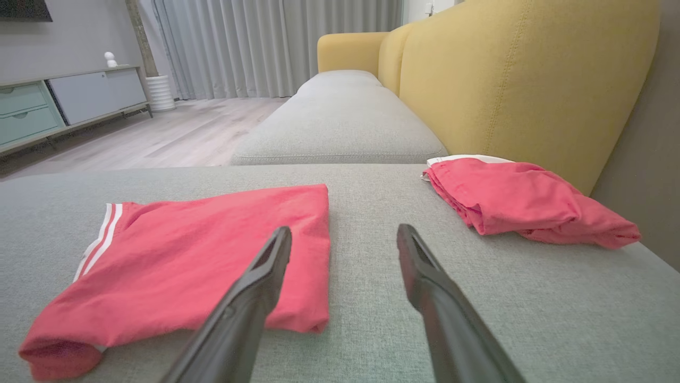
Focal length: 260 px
**Question:** distance camera pixel x=487, y=222
**Answer:** Pixel x=487, y=222 appears at a camera distance of 24.5cm.

**Question:** In terms of distance to the camera, which is greater: pixel x=315, y=15 or pixel x=625, y=274?
**Answer:** Comparing pixel x=625, y=274 and pixel x=315, y=15, the more distant object is pixel x=315, y=15.

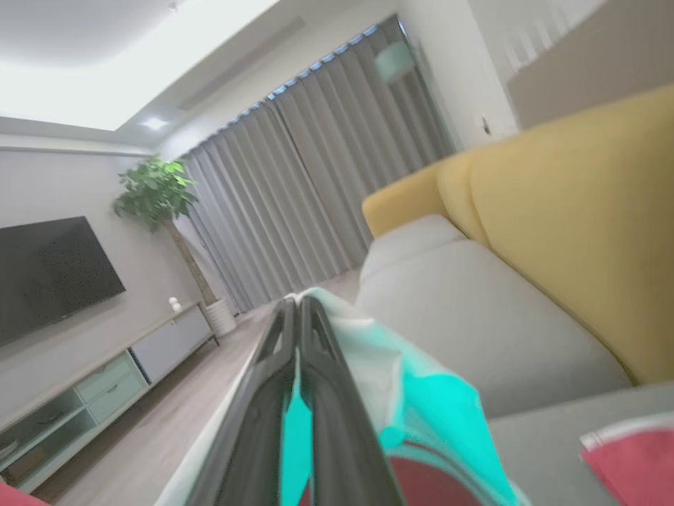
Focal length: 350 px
**Question:** distance camera pixel x=220, y=77
**Answer:** Pixel x=220, y=77 appears at a camera distance of 347.9cm.

**Question:** In terms of distance to the camera, which is greater: pixel x=99, y=184 or pixel x=159, y=396?
**Answer:** Comparing pixel x=159, y=396 and pixel x=99, y=184, the more distant object is pixel x=99, y=184.

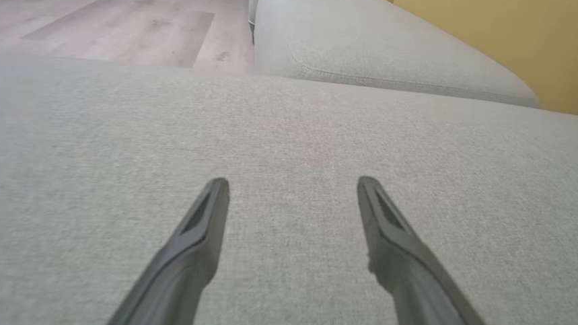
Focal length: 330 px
**Question:** distance camera pixel x=550, y=251
**Answer:** Pixel x=550, y=251 appears at a camera distance of 20.5cm.

**Question:** In terms of distance to the camera, which is greater: pixel x=354, y=136 or pixel x=428, y=61?
**Answer:** Comparing pixel x=428, y=61 and pixel x=354, y=136, the more distant object is pixel x=428, y=61.

